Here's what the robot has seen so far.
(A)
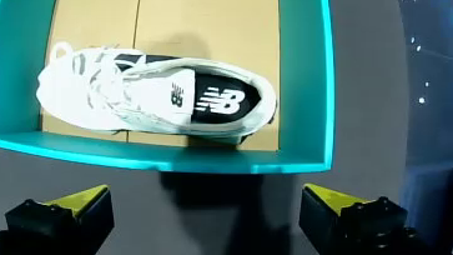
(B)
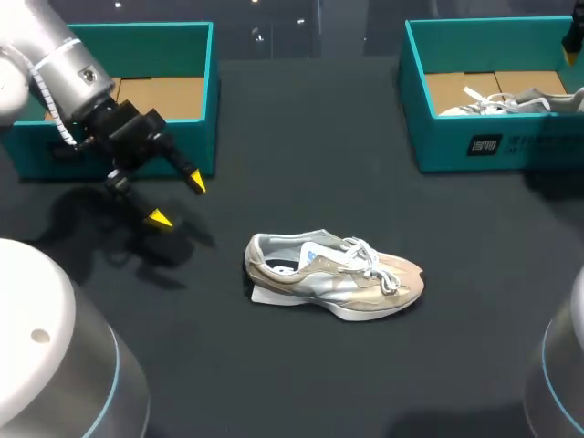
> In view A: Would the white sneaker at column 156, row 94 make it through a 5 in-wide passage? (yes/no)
Yes.
